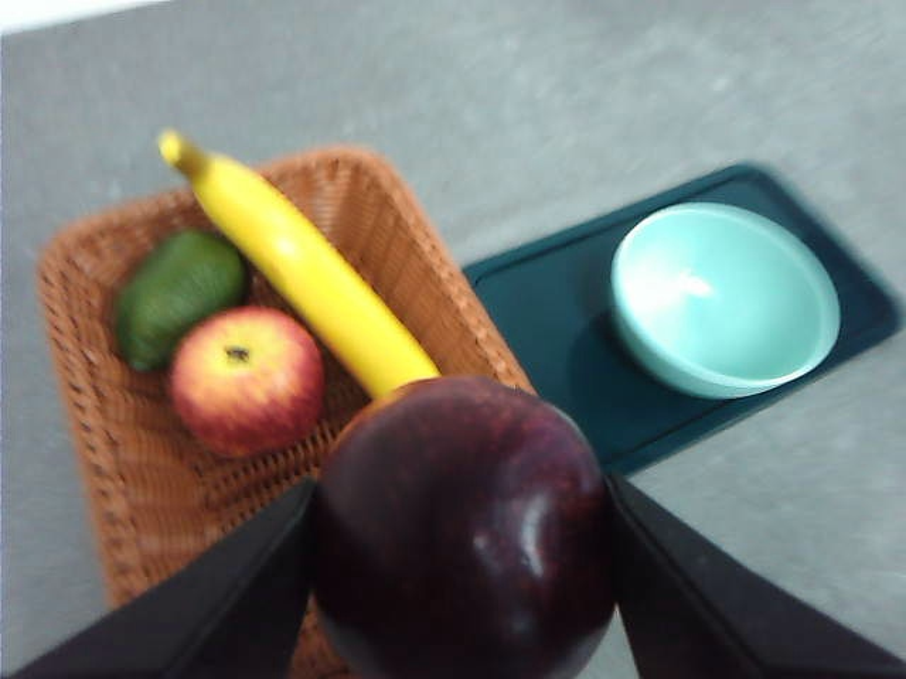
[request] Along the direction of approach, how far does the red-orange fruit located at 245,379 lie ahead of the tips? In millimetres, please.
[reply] 159
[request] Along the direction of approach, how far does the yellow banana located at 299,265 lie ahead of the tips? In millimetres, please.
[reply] 224
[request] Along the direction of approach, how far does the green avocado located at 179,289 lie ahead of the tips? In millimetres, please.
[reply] 209
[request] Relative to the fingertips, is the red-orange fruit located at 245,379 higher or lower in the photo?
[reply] higher
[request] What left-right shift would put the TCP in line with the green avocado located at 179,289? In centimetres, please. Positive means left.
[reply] 14.5
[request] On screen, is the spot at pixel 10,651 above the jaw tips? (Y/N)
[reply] N
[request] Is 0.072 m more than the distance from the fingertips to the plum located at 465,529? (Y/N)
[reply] Y
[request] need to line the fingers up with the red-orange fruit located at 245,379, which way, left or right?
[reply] left
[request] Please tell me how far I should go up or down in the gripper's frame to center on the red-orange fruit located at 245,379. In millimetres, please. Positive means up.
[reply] -47
